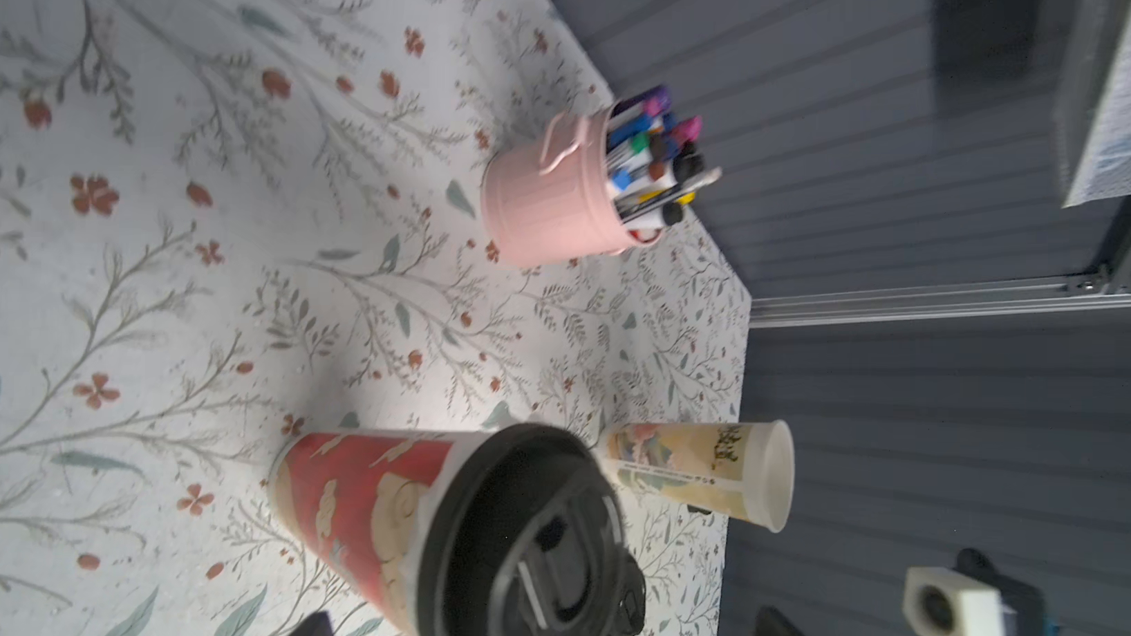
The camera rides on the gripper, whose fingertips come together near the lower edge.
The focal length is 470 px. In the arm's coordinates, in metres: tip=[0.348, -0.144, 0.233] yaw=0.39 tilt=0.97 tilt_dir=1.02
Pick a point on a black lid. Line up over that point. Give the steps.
Black lid: pixel (518, 599)
Spot straight below the gripper: (211, 490)
Error right in the image: about 0.026 m
Error up in the image: about -0.010 m
Image right, in the arm's axes = (cos(yaw), sin(yaw)) = (cos(0.39), sin(0.39)) = (0.925, 0.380)
Image up, in the arm's axes = (-sin(yaw), cos(yaw)) = (-0.380, 0.925)
Move = error right * image right + error up * image up = 0.026 * (0.925, 0.380) + (-0.010) * (-0.380, 0.925) = (0.028, 0.001) m
Goal = tip + move = (0.348, -0.144) + (0.028, 0.001) = (0.376, -0.143) m
Distance to move = sqrt(0.028^2 + 0.001^2) = 0.028 m
Lined up to begin with (within 0.02 m)? 0.028 >= 0.02, so no
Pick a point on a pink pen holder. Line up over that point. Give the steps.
Pink pen holder: pixel (550, 216)
Spot straight below the gripper: (211, 490)
Error right in the image: about 0.182 m
Error up in the image: about 0.162 m
Image right, in the arm's axes = (cos(yaw), sin(yaw)) = (cos(0.39), sin(0.39)) = (0.925, 0.380)
Image up, in the arm's axes = (-sin(yaw), cos(yaw)) = (-0.380, 0.925)
Move = error right * image right + error up * image up = 0.182 * (0.925, 0.380) + 0.162 * (-0.380, 0.925) = (0.107, 0.219) m
Goal = tip + move = (0.348, -0.144) + (0.107, 0.219) = (0.455, 0.075) m
Distance to move = sqrt(0.107^2 + 0.219^2) = 0.244 m
Lined up to begin with (within 0.02 m)? 0.244 >= 0.02, so no
